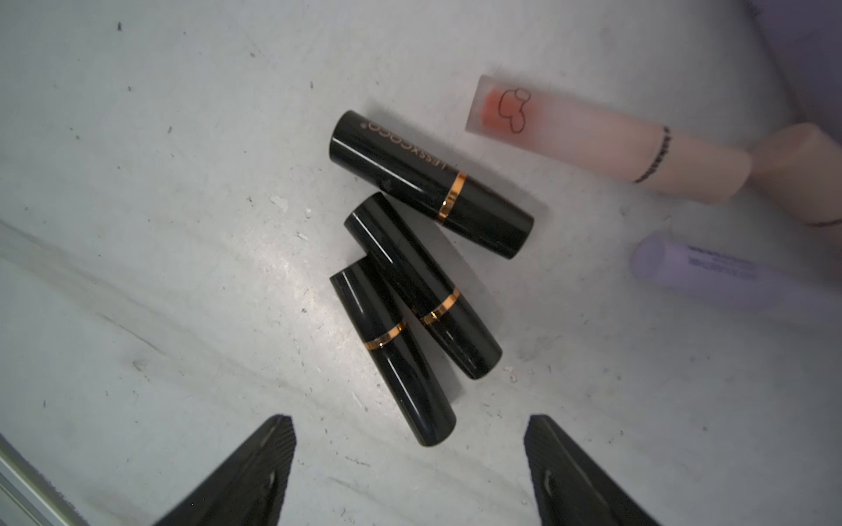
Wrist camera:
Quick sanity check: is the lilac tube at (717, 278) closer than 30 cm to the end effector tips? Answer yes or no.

Yes

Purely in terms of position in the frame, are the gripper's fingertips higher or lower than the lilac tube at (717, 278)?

Lower

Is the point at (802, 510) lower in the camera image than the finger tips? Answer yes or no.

Yes

